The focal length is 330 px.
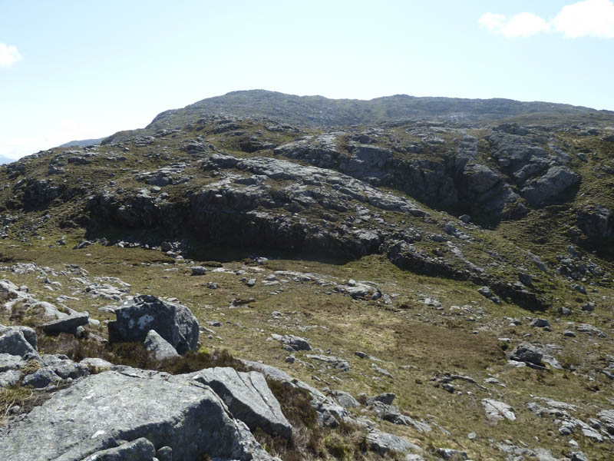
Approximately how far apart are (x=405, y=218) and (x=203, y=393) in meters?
55.1

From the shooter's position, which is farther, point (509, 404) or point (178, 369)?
point (509, 404)

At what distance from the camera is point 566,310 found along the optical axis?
38.1 meters

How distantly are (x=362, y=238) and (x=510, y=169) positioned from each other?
4548 centimetres

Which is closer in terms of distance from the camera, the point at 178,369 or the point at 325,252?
the point at 178,369

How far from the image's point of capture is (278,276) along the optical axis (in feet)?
139

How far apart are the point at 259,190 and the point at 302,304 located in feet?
109

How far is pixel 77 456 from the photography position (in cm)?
563

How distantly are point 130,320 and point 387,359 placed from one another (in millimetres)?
17372

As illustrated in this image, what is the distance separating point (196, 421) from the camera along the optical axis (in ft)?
23.8

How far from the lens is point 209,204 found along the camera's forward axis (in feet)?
194

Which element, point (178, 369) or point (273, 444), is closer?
point (273, 444)

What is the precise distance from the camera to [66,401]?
23.1 feet

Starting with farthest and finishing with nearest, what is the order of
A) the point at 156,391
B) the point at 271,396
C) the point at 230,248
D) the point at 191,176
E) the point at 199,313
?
the point at 191,176 → the point at 230,248 → the point at 199,313 → the point at 271,396 → the point at 156,391

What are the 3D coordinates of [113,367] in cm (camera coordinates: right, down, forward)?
(-615, 435, 1050)

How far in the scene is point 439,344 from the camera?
27844mm

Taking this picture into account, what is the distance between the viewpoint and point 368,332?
95.5ft

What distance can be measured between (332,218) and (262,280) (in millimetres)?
20613

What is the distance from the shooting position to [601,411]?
1916 cm

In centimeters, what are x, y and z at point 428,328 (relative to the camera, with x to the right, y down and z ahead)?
(1144, 920, 3112)

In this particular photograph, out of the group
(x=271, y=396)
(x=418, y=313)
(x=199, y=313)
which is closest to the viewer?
(x=271, y=396)

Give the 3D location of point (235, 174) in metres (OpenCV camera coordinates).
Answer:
(-14.80, -11.63, 68.25)

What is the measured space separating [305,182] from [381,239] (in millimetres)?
20721
